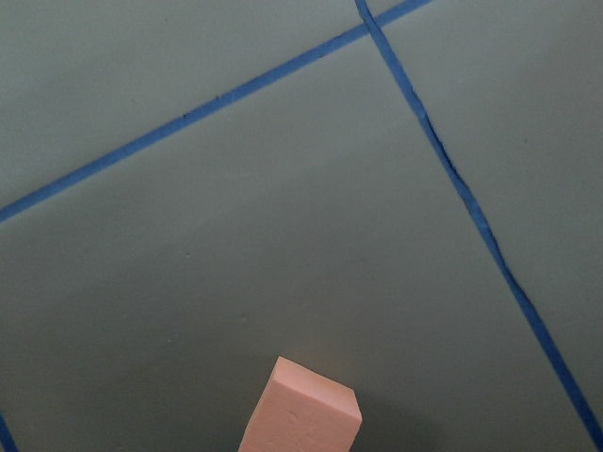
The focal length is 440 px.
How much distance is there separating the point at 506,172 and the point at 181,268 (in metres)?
0.260

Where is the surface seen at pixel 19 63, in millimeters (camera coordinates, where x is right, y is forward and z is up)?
(-227, 350, 133)

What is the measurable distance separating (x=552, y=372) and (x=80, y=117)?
0.412 metres

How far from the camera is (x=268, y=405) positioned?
274 mm

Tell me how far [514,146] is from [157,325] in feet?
1.006

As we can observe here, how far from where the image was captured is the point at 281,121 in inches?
13.47

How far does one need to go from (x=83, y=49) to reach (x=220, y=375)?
0.279 metres

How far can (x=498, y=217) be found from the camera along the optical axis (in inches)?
13.13

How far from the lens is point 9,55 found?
1.152 feet

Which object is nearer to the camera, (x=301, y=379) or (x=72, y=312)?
(x=301, y=379)

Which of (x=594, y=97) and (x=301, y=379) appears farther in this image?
(x=594, y=97)

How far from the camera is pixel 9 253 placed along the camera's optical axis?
0.343 metres

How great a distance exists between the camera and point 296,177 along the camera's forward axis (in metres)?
0.339

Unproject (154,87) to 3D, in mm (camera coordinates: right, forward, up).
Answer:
(-117, 346, 112)

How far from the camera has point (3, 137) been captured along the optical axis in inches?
13.68

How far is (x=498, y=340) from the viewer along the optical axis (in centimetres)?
32.9

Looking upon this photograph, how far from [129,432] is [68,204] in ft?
0.598

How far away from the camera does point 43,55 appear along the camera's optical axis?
35.0 centimetres

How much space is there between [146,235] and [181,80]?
0.411 ft

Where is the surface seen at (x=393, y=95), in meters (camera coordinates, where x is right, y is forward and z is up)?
(0.071, 0.341, 0.103)
